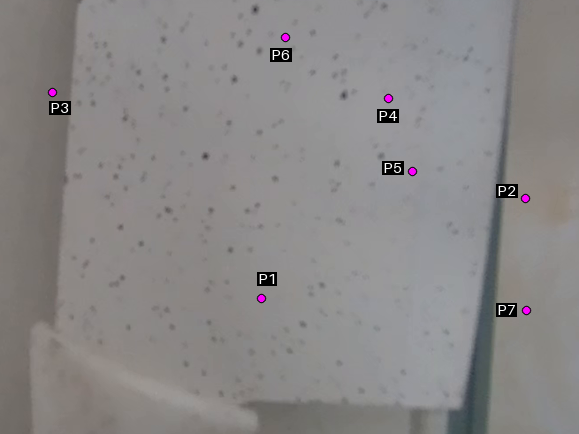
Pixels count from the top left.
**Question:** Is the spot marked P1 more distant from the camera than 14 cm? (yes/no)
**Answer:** No.

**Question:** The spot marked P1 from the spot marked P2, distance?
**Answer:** Approx. 5.7 cm.

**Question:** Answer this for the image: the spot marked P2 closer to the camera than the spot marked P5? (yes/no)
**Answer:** No.

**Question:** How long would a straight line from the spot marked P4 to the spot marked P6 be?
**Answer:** Approx. 1.9 cm.

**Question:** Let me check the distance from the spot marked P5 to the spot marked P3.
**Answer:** Approx. 5.8 cm.

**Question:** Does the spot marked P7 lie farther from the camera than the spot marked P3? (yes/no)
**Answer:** Yes.

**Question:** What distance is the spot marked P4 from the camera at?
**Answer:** Approx. 10.3 cm.

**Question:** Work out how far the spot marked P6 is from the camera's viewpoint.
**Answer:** Approx. 9.5 cm.

